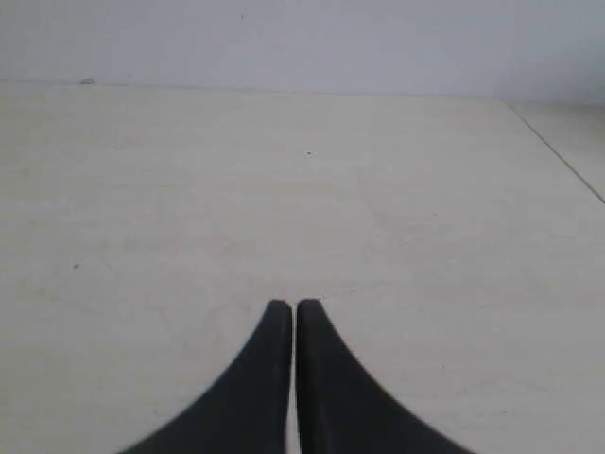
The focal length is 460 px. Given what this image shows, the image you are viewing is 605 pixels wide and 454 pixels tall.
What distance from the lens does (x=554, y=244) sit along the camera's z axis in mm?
401

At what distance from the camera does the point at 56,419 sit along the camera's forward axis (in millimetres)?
254

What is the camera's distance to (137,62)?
23.08 inches

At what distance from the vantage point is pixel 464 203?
444mm

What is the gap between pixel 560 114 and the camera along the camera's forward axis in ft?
2.073

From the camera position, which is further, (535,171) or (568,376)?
(535,171)

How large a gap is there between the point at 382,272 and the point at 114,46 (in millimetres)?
434

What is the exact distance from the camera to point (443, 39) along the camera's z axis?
576 mm

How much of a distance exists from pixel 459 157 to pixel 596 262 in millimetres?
179

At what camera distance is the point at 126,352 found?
29.1 centimetres

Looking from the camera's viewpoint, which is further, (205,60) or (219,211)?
(205,60)

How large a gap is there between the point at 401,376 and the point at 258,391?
236mm

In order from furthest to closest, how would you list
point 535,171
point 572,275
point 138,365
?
point 535,171
point 572,275
point 138,365

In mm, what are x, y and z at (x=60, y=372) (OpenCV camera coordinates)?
(-141, 97, 277)

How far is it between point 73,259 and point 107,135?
20.2cm

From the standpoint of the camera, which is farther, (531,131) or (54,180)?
(531,131)

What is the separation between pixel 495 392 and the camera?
283mm

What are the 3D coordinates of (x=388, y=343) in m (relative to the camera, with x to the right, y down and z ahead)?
(0.057, 0.090, 0.308)

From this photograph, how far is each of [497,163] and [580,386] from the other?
0.278 metres

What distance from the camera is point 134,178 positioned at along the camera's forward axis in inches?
17.61

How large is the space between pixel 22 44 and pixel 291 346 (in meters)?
0.625

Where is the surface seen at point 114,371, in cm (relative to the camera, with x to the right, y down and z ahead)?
(-11.1, 9.7, 27.9)

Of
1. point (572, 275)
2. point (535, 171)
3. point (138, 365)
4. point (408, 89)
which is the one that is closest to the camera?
point (138, 365)
